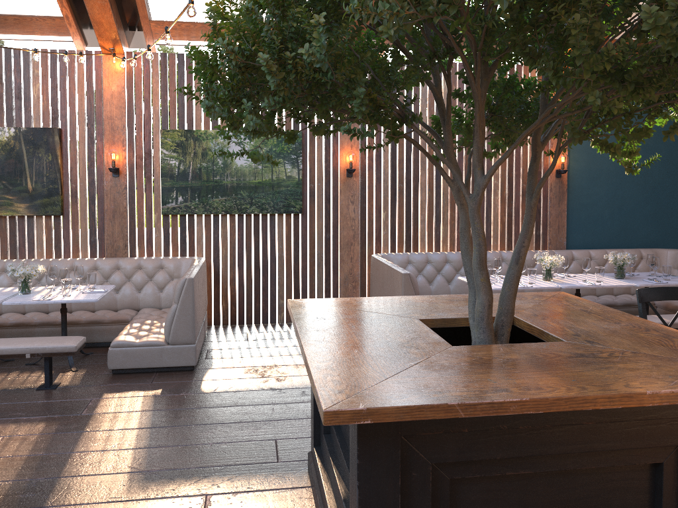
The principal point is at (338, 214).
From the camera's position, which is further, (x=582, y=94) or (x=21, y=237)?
(x=21, y=237)

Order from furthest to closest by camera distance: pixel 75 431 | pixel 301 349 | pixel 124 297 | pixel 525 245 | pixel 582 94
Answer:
pixel 124 297 > pixel 75 431 > pixel 525 245 > pixel 301 349 > pixel 582 94

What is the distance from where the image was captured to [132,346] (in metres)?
5.22

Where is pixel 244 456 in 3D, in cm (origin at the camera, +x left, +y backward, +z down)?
(59, -364, 150)

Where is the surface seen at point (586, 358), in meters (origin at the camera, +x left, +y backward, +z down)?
(-0.97, -2.30, 0.57)

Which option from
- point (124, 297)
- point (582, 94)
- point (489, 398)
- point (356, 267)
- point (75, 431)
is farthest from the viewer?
point (356, 267)

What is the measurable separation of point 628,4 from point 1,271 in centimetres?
665

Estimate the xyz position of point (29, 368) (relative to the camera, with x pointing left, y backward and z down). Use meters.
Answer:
(2.86, -5.41, 1.42)

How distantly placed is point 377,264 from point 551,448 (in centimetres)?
460

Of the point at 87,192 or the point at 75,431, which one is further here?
the point at 87,192

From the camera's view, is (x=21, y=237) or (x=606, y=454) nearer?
(x=606, y=454)

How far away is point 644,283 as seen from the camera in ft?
19.9

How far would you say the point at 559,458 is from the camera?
212 cm

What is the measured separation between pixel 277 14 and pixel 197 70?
0.70 metres

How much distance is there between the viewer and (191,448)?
3751mm

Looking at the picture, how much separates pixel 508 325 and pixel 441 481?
3.00 feet

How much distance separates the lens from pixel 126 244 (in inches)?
270

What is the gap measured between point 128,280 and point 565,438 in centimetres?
557

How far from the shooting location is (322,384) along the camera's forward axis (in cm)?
200

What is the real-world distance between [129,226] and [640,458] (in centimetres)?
593

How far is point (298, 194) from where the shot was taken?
7053 millimetres

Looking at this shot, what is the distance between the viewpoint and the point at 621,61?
6.42 feet

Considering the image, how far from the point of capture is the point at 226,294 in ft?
23.1
